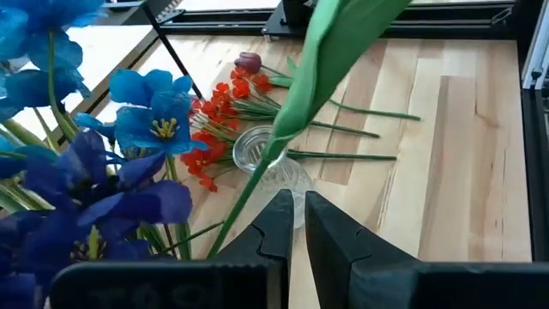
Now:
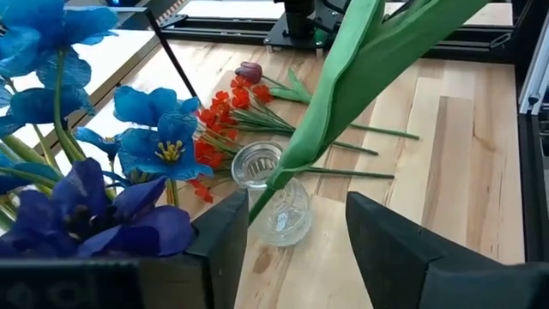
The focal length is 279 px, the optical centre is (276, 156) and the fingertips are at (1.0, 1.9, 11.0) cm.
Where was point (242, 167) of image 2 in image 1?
[243, 151]
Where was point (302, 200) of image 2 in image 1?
[304, 184]
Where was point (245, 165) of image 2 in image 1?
[246, 149]
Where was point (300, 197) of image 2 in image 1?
[302, 181]
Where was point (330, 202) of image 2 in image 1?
[333, 185]
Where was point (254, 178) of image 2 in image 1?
[255, 162]
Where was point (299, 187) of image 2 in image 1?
[302, 172]
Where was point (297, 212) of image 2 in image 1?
[299, 196]
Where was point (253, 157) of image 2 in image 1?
[253, 141]
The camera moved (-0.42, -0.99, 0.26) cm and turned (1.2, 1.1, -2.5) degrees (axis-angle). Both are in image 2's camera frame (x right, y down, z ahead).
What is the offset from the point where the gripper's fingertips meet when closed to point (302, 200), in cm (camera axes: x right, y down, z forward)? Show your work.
Same point in image 1: (304, 184)
Lens distortion: small
Without the rotation = (304, 184) rotated by (-1.2, -1.1, 2.5) degrees = (297, 191)
Disparity in y = 191 - 200 = -9 px, too small to triangulate
Depth ≈ 28.8 cm
Right of the camera = (x - centre x) × depth / focal length = (302 - 276) × 28.8 / 279 = 2.7 cm
Down from the camera = (y - centre y) × depth / focal length = (200 - 156) × 28.8 / 279 = 4.5 cm
From the fingertips = (right, down, depth) - fingertips = (2.7, 4.5, 28.8) - (1.0, 1.9, 11.0) = (1.7, 2.6, 17.8) cm
If I closed now, would that point be between the fingertips? no
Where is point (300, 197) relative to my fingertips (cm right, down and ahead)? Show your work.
Same point in image 1: (302, 181)
Lens distortion: small
Without the rotation = (302, 181) rotated by (-1.2, -1.1, 2.5) degrees = (295, 188)
Disparity in y = 188 - 197 = -9 px, too small to triangulate
Depth ≈ 28.7 cm
Right of the camera = (x - centre x) × depth / focal length = (300 - 276) × 28.7 / 279 = 2.5 cm
Down from the camera = (y - centre y) × depth / focal length = (197 - 156) × 28.7 / 279 = 4.2 cm
From the fingertips = (right, down, depth) - fingertips = (2.5, 4.2, 28.7) - (1.0, 1.9, 11.0) = (1.5, 2.3, 17.7) cm
If I closed now, would that point be between the fingertips? no
